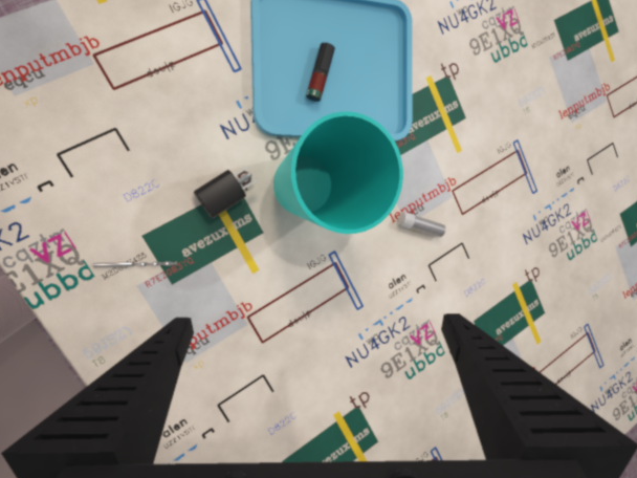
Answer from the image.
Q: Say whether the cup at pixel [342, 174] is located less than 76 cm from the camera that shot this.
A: Yep.
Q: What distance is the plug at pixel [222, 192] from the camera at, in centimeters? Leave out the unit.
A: 33.5
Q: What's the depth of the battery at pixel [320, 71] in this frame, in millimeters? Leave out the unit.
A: 367
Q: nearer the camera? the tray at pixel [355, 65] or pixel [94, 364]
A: pixel [94, 364]
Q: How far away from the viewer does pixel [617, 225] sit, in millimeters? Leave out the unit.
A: 523
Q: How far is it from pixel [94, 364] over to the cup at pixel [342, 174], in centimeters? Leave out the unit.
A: 26.5
